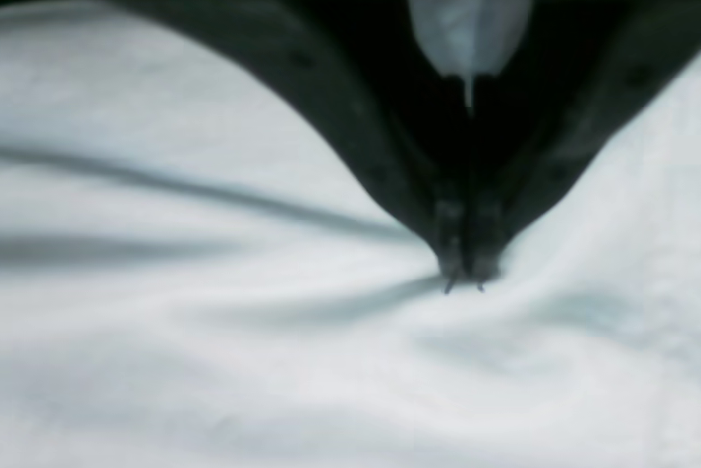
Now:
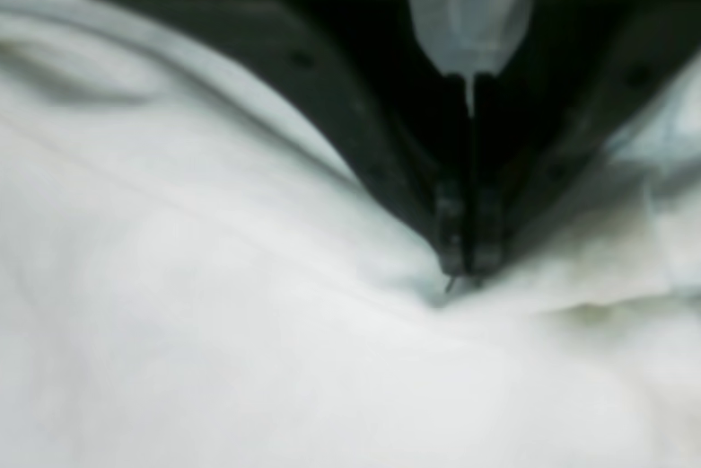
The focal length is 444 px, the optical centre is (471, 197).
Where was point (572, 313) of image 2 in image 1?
out of view
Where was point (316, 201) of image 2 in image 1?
out of view
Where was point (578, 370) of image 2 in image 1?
out of view
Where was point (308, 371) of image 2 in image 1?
out of view
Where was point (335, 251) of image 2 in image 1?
out of view
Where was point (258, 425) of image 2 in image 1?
out of view
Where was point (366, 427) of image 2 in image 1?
out of view
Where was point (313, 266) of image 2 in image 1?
out of view
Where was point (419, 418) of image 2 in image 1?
out of view
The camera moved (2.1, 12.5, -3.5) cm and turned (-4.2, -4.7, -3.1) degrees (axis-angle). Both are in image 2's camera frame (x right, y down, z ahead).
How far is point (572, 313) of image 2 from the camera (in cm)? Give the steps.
Match in image 1: out of view, so can't triangulate
Estimated depth ≈ 12.6 cm
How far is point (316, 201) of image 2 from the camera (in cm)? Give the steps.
Match in image 1: out of view, so can't triangulate
Estimated depth ≈ 13.3 cm
